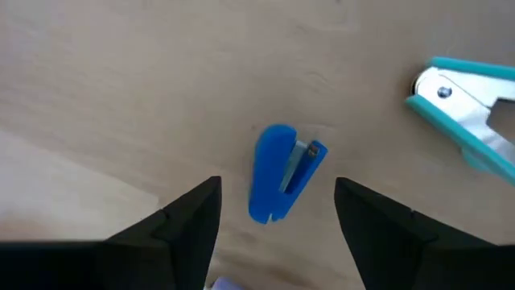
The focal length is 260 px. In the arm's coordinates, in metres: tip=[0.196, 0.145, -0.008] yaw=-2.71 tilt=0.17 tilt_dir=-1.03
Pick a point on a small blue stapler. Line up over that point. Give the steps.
Small blue stapler: at (277, 174)
Where the gripper would land: (281, 189)
Gap right in the image ≈ -0.003 m
Gap up in the image ≈ 0.008 m
Image right, in the arm's axes = (cos(yaw), sin(yaw)) = (cos(-2.71), sin(-2.71)) = (-0.908, -0.418)
Image up, in the arm's axes = (-sin(yaw), cos(yaw)) = (0.418, -0.908)
Move = gap right × image right + gap up × image up = -0.003 × (-0.908, -0.418) + 0.008 × (0.418, -0.908) = (0.006, -0.006) m
Target = tip + move = (0.196, 0.145) + (0.006, -0.006) = (0.202, 0.139) m
Length of the move = √(0.006² + (-0.006)²) = 0.008 m
Lined up to begin with (within 0.02 m)? 0.008 < 0.02, so yes
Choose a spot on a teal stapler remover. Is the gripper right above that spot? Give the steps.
Teal stapler remover: at (466, 105)
Where the gripper would land: (281, 189)
Gap right in the image ≈ 0.067 m
Gap up in the image ≈ 0.036 m
Image right, in the arm's axes = (cos(yaw), sin(yaw)) = (cos(-2.71), sin(-2.71)) = (-0.908, -0.418)
Image up, in the arm's axes = (-sin(yaw), cos(yaw)) = (0.418, -0.908)
Move = gap right × image right + gap up × image up = 0.067 × (-0.908, -0.418) + 0.036 × (0.418, -0.908) = (-0.046, -0.061) m
Target = tip + move = (0.196, 0.145) + (-0.046, -0.061) = (0.150, 0.084) m
Length of the move = √((-0.046)² + (-0.061)²) = 0.076 m
Lined up (within 0.02 m)? 0.076 ≥ 0.02, so no
